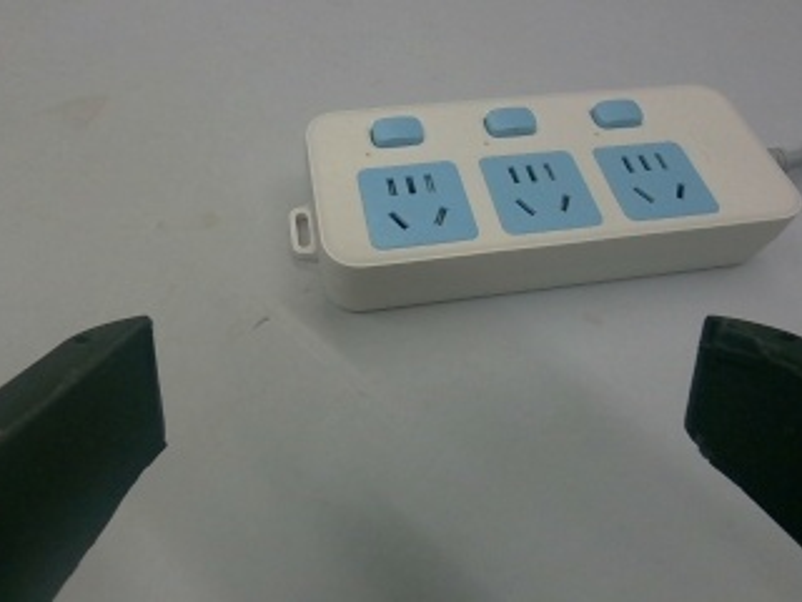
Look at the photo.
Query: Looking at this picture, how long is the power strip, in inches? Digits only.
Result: 6.9
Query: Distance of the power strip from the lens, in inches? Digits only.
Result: 7.1
